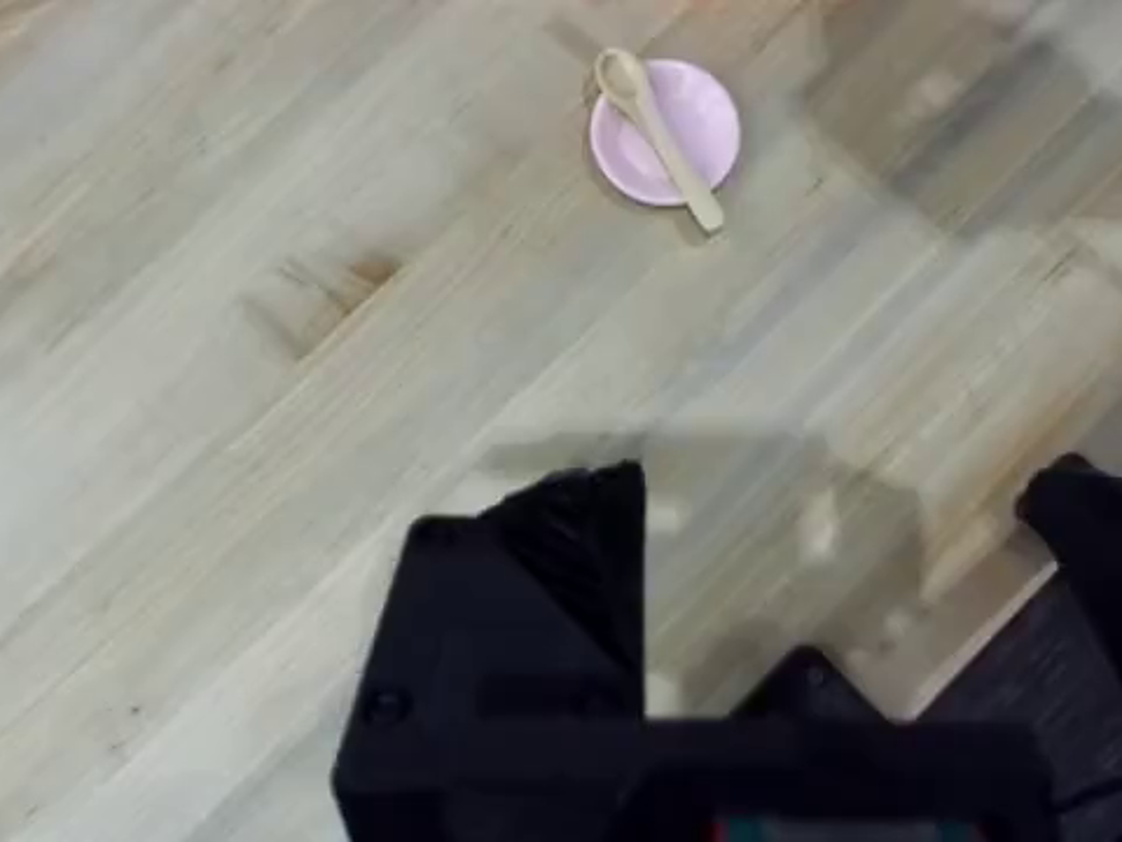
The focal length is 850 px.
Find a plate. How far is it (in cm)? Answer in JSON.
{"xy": [702, 115], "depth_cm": 45.5}
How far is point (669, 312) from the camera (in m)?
0.45
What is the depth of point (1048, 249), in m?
0.47
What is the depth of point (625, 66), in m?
0.45
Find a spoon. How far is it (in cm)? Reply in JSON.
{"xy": [660, 136], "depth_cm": 45.1}
